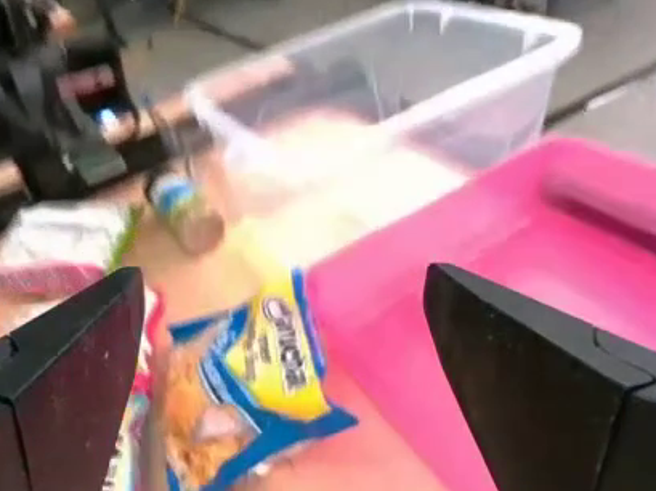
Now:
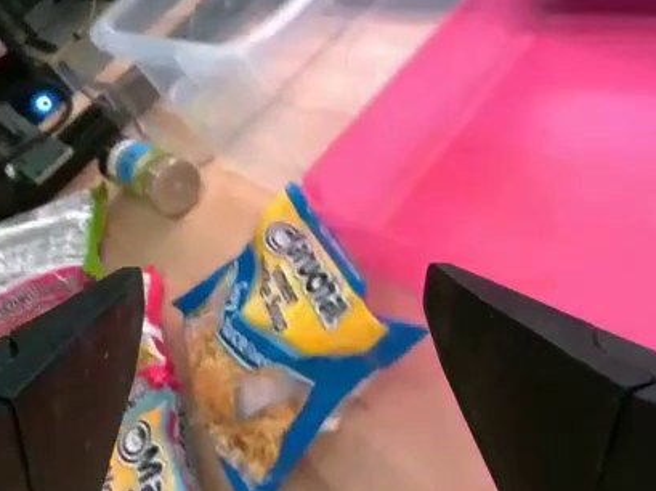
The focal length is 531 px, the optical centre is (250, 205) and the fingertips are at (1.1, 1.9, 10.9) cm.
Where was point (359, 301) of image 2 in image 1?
[317, 381]
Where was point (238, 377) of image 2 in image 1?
[203, 405]
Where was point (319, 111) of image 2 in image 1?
[344, 214]
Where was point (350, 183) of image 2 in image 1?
[341, 287]
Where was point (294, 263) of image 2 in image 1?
[277, 333]
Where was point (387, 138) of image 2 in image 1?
[386, 258]
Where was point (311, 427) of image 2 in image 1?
[246, 465]
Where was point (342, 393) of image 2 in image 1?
[278, 447]
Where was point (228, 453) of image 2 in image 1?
[175, 462]
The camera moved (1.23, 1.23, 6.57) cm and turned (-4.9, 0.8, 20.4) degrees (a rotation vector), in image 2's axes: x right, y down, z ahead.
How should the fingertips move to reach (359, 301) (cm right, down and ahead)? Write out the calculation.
In image 1: (317, 381)
Lens distortion: small
Without the rotation = (317, 381) rotated by (4.9, -0.8, -20.4) degrees = (356, 301)
Shift in x = 356 - 359 = -3 px, too small to triangulate
Estimated depth ~ 22.4 cm
Right of the camera = (x - centre x) * depth / focal length = (359 - 250) * 22.4 / 531 = 4.6 cm
Down from the camera = (y - centre y) * depth / focal length = (301 - 205) * 22.4 / 531 = 4.0 cm
From the fingertips = (right, down, depth) - fingertips = (4.6, 4.0, 22.4) - (1.1, 1.9, 10.9) = (3.5, 2.1, 11.5) cm
Between the fingers? no
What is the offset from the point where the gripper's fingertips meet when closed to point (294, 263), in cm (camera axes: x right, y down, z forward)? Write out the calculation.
In image 1: (277, 333)
Lens distortion: small, but the shift is too small to rely on once the turn is undone
Estimated depth ~ 26.2 cm
Right of the camera = (x - centre x) * depth / focal length = (294 - 250) * 26.2 / 531 = 2.2 cm
Down from the camera = (y - centre y) * depth / focal length = (263 - 205) * 26.2 / 531 = 2.9 cm
From the fingertips = (right, down, depth) - fingertips = (2.2, 2.9, 26.2) - (1.1, 1.9, 10.9) = (1.1, 1.0, 15.3) cm
Between the fingers? no
